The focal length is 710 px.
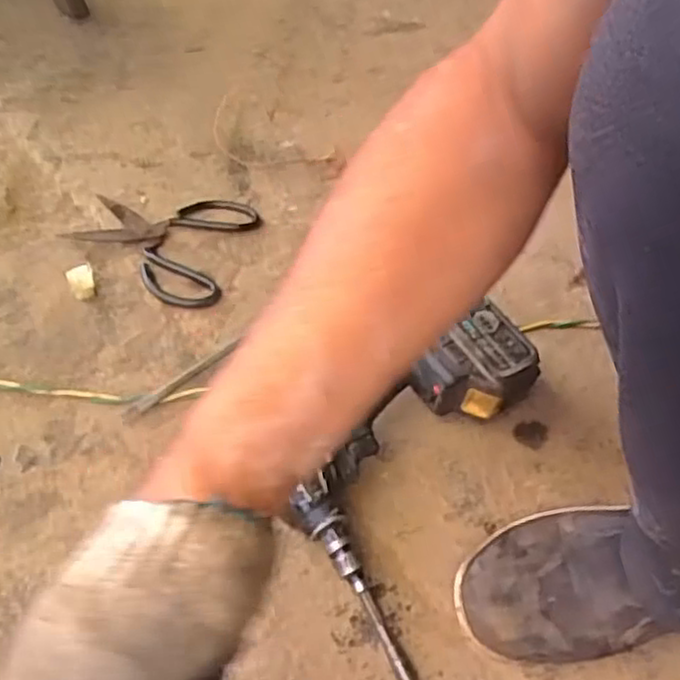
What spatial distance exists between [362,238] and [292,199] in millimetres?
518

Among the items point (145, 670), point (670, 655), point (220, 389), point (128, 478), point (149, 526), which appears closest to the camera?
point (145, 670)

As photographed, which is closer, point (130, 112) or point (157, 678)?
point (157, 678)

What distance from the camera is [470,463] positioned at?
0.598 m

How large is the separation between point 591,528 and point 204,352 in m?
0.361

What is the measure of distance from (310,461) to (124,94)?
769mm

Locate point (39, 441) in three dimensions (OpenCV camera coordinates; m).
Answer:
(-0.248, 0.084, 0.587)

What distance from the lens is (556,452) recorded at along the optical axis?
0.619m

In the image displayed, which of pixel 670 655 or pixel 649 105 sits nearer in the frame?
pixel 649 105

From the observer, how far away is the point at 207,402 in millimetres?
297

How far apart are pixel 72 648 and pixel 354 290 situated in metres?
0.174

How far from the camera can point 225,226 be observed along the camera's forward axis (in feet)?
2.524

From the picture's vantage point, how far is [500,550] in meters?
0.514

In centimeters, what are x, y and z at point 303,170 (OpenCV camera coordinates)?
(-4.3, -20.2, 84.8)

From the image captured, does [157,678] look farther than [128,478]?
No

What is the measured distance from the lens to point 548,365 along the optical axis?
68.4 centimetres

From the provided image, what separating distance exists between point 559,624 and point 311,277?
0.310m

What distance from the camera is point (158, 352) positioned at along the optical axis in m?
0.655

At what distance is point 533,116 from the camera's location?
322mm

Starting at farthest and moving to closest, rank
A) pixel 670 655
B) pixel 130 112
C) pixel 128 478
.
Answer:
pixel 130 112 > pixel 128 478 > pixel 670 655

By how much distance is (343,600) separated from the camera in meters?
0.516

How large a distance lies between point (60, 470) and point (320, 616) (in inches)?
9.28

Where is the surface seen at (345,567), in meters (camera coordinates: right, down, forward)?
(0.004, 0.159, 0.499)
